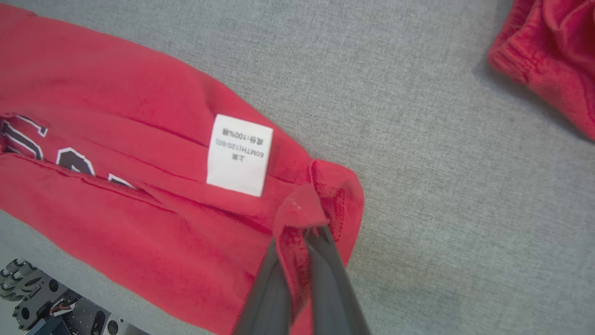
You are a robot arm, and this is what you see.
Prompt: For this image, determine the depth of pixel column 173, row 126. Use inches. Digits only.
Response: 5.3

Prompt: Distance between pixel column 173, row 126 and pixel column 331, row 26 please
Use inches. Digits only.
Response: 4.3

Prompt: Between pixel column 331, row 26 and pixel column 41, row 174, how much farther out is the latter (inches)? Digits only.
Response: 0.9

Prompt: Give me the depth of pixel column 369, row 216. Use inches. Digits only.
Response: 5.1

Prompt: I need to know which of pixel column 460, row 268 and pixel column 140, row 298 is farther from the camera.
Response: pixel column 140, row 298

